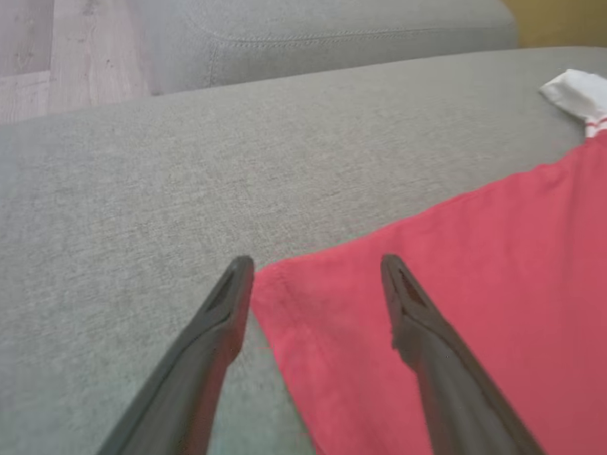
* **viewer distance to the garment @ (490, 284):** 0.149 meters.
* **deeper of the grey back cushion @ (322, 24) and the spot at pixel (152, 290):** The grey back cushion @ (322, 24).
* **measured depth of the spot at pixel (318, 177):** 0.188 meters.
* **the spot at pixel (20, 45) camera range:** 0.925 meters.
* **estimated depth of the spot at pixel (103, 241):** 0.155 meters.
